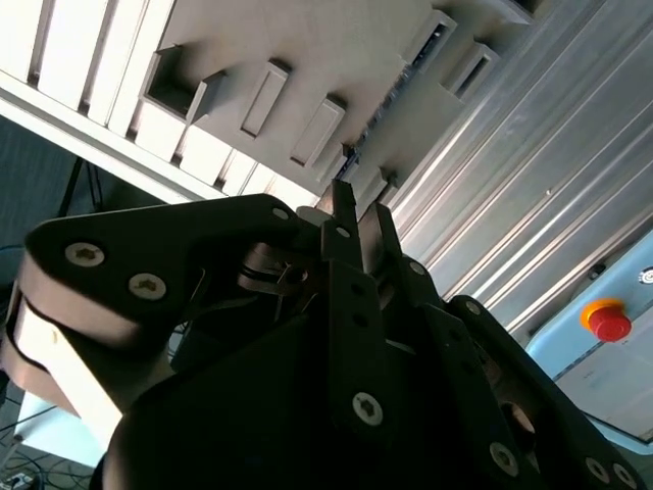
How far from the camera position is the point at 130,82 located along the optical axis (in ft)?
1.012

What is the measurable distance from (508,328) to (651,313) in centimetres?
12.0

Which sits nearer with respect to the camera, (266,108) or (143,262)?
(143,262)

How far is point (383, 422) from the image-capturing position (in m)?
0.067

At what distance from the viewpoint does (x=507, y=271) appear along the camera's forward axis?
0.377m

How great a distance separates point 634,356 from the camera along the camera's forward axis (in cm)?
38.0

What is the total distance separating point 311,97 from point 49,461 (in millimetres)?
2675

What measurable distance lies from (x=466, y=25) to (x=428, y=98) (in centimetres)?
5.2

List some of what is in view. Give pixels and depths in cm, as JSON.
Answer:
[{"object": "ram", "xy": [397, 94], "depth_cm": 29.5}]

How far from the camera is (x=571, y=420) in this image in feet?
0.302

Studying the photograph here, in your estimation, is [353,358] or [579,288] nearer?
[353,358]

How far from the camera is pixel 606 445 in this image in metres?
0.090

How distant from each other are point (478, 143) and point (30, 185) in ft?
4.820

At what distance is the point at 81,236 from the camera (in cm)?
7.8

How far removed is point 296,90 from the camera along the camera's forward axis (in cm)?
29.7

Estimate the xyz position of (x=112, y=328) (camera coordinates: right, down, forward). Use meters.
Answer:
(-0.037, 0.015, 0.070)

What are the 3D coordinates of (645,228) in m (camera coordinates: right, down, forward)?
(0.278, -0.012, 0.347)

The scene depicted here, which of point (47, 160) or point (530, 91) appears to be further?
point (47, 160)
